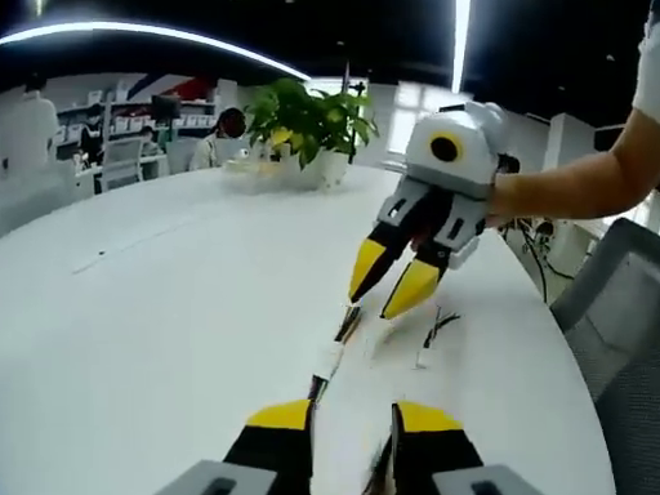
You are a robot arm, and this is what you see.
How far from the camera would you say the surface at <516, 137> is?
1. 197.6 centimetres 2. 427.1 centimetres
2

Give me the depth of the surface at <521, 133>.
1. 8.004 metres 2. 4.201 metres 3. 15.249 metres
2

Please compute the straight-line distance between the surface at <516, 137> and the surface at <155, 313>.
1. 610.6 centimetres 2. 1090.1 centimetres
1

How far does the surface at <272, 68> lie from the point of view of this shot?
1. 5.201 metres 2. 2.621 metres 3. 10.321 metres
1

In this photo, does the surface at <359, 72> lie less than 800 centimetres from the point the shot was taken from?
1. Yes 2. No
1

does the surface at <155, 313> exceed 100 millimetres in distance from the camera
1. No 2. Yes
2

